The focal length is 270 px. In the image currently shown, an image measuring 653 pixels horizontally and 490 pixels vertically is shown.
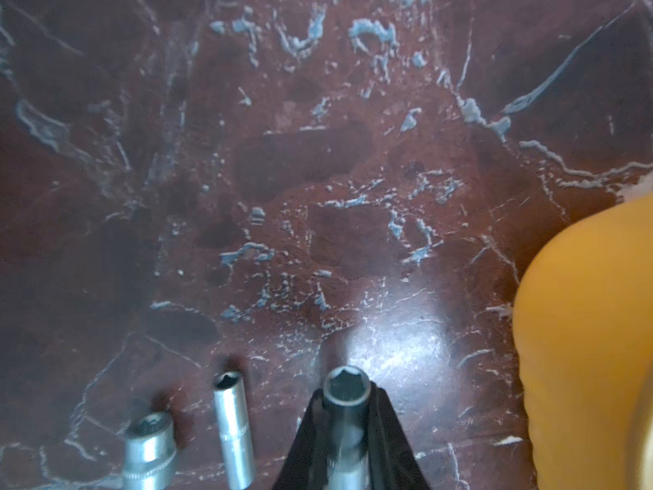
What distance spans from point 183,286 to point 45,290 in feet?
0.165

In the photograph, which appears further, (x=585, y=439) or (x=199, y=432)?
(x=199, y=432)

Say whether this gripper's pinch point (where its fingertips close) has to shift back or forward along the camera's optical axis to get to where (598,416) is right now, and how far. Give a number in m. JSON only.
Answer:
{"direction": "back", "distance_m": 0.028}

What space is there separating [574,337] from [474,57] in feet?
0.316

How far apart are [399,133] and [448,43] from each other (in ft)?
0.112

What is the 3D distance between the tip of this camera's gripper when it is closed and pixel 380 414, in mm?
19

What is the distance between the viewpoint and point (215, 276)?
11.4 centimetres

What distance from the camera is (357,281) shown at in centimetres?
11.5

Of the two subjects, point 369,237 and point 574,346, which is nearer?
point 574,346

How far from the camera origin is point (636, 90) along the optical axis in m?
0.101

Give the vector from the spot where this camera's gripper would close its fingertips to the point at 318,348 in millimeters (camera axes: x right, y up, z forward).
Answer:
(-11, 8, 25)

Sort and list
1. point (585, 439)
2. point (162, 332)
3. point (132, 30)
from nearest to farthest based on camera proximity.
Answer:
1. point (585, 439)
2. point (132, 30)
3. point (162, 332)

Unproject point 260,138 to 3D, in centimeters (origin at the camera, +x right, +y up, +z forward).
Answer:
(-2.4, 3.7, 10.4)

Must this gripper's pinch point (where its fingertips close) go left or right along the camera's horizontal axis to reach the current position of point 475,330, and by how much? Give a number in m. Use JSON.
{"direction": "right", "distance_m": 0.060}

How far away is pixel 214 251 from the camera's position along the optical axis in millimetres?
112

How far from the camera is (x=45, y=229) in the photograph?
0.359ft

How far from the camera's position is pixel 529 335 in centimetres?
10.0

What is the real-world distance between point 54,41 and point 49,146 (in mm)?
32

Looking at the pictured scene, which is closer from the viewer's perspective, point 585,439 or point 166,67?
point 585,439

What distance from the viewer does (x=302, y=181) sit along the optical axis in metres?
0.107

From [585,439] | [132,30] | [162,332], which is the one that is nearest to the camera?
[585,439]

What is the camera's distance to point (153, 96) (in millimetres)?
101

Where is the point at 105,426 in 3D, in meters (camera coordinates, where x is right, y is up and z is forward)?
(-0.094, -0.073, 0.126)

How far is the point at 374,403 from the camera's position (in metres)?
0.084

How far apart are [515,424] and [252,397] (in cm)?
12.9

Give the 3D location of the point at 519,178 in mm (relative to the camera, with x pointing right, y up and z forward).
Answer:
(80, 26, 107)

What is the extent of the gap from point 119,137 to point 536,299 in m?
0.161
